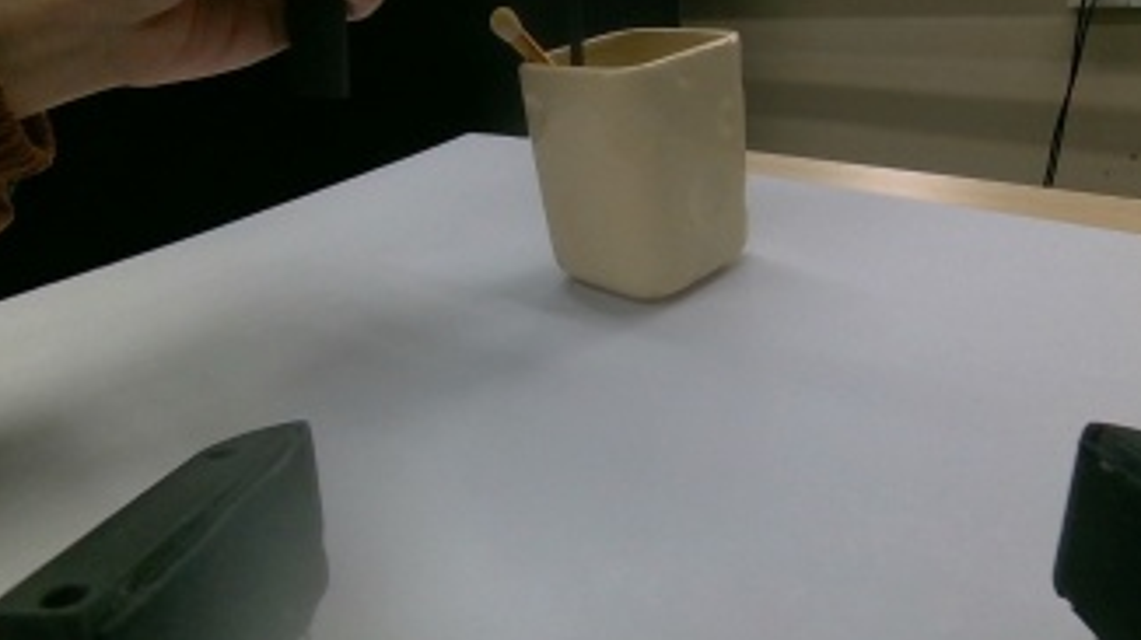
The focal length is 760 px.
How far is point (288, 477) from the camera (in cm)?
7.9
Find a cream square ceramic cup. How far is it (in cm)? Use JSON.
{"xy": [631, 113], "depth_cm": 31.4}
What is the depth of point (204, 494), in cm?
7.0
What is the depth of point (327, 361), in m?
0.367
